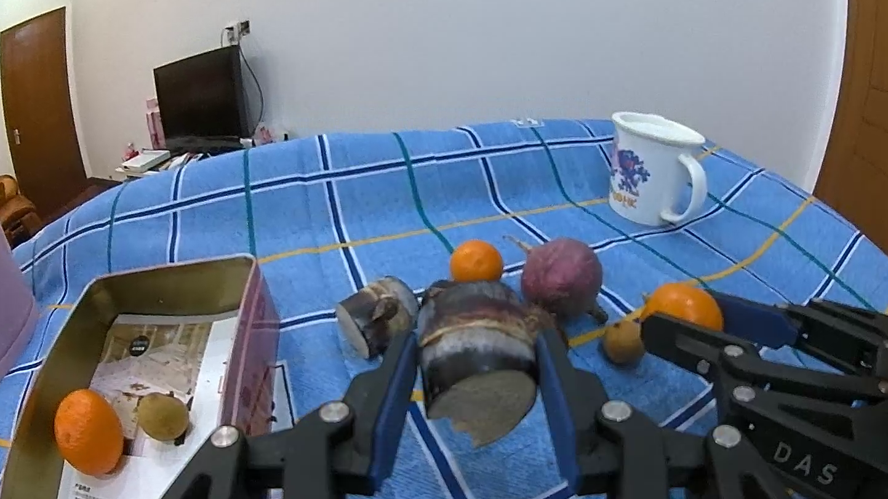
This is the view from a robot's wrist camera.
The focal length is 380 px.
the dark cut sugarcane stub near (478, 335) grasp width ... 3.4cm.
